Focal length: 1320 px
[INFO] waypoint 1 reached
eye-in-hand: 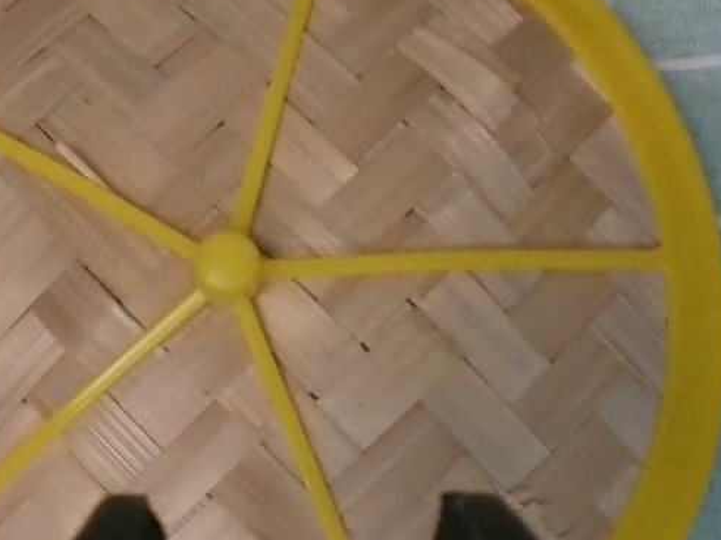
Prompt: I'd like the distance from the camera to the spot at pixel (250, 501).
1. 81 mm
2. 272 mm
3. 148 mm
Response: 2. 272 mm

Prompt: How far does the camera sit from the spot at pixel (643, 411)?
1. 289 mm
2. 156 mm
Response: 1. 289 mm

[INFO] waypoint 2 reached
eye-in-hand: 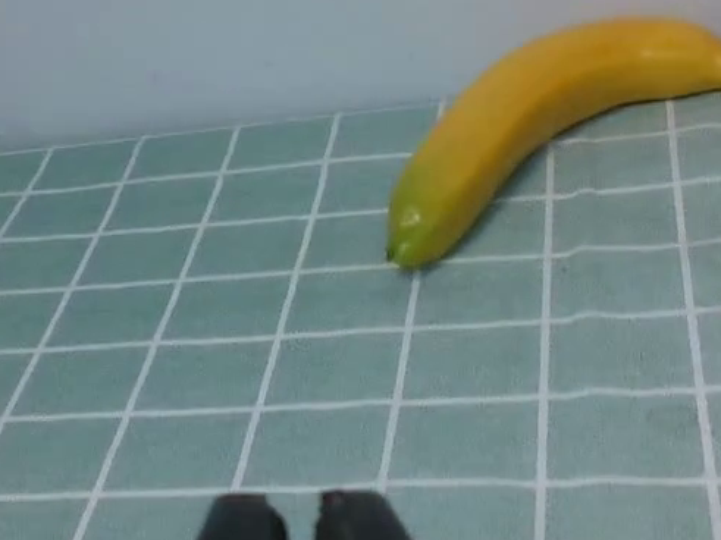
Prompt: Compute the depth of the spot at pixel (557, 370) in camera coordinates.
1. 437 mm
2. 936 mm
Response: 1. 437 mm

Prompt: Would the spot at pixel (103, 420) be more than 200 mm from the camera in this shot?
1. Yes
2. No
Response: 1. Yes

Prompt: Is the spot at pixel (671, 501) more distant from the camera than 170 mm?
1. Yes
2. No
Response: 1. Yes

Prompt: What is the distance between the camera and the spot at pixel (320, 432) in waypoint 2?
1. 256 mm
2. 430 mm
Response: 2. 430 mm

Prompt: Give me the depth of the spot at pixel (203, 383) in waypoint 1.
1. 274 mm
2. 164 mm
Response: 1. 274 mm

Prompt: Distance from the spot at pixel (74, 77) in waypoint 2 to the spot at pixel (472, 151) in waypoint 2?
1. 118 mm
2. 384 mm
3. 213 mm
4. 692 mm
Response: 3. 213 mm

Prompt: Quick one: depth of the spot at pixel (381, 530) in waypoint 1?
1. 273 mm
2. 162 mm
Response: 1. 273 mm

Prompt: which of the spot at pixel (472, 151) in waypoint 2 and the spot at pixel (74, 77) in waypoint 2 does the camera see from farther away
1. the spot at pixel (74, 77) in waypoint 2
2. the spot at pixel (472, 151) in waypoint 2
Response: 1. the spot at pixel (74, 77) in waypoint 2

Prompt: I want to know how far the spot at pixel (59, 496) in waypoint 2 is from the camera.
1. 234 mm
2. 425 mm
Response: 2. 425 mm

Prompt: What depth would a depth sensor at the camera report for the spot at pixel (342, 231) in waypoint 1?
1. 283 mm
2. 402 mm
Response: 1. 283 mm

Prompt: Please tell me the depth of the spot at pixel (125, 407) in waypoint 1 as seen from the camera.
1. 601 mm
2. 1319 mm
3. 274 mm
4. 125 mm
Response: 3. 274 mm

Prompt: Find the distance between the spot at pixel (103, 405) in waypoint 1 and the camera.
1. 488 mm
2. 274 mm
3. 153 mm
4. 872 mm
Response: 2. 274 mm

